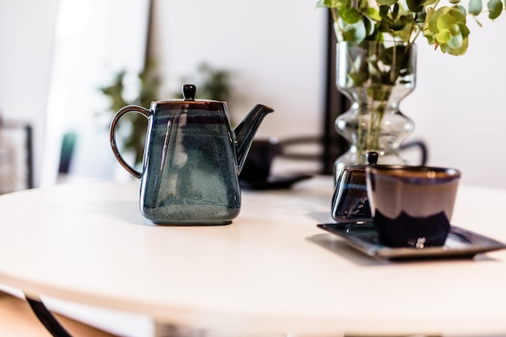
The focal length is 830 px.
(1) depth from camera for the dark ceramic tray at 274,182
Report lengths in m. Format: JSON
Solution: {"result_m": 1.523}
(2) Check which of the ceramic cup at 411,204 and the ceramic teapot at 191,159 is farther from the camera. Format: JSON
Solution: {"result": "ceramic teapot"}
(3) How wide is the ceramic cup at 411,204 from the gripper's point of view? Report lengths in m. Format: JSON
Solution: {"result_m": 0.095}
(4) Determine the physical width of the ceramic teapot at 191,159. Report lengths in m. Format: JSON
Solution: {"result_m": 0.185}
(5) Need the farther of the glass vase at 374,99 and the teapot lid at 191,101 from the camera. Format: JSON
Solution: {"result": "glass vase"}
(6) Sanity check: how long is the teapot lid at 191,101 really? Report lengths in m. Format: JSON
Solution: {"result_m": 0.100}
